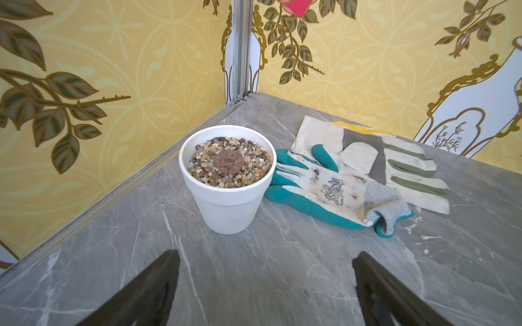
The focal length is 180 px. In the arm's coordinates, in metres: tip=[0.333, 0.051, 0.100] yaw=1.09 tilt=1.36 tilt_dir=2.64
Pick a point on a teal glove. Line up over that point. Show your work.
Teal glove: at (325, 194)
Going straight down, the gripper lands at: (248, 314)
Offset right in the picture ~ 0.098 m
Offset up in the picture ~ 0.124 m
Picture right, in the arm's axes = (cos(yaw), sin(yaw)) = (cos(1.09), sin(1.09)) = (0.462, 0.887)
Picture up, in the arm's axes = (-sin(yaw), cos(yaw)) = (-0.887, 0.462)
Move = offset right * picture right + offset up * picture up = 0.098 * (0.462, 0.887) + 0.124 * (-0.887, 0.462) = (-0.065, 0.144) m
Target = tip + move = (0.333, 0.051) + (-0.065, 0.144) = (0.268, 0.195) m
Distance to move = sqrt((-0.065)**2 + 0.144**2) = 0.158 m
Lined up to begin with (within 0.02 m)? 0.158 >= 0.02, so no
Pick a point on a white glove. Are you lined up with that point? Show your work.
White glove: at (409, 181)
Going straight down, the gripper lands at: (248, 314)
Offset right in the picture ~ 0.253 m
Offset up in the picture ~ 0.167 m
Picture right, in the arm's axes = (cos(yaw), sin(yaw)) = (cos(1.09), sin(1.09)) = (0.462, 0.887)
Picture up, in the arm's axes = (-sin(yaw), cos(yaw)) = (-0.887, 0.462)
Move = offset right * picture right + offset up * picture up = 0.253 * (0.462, 0.887) + 0.167 * (-0.887, 0.462) = (-0.031, 0.302) m
Target = tip + move = (0.333, 0.051) + (-0.031, 0.302) = (0.302, 0.353) m
Distance to move = sqrt((-0.031)**2 + 0.302**2) = 0.304 m
Lined up (within 0.02 m)? 0.304 >= 0.02, so no
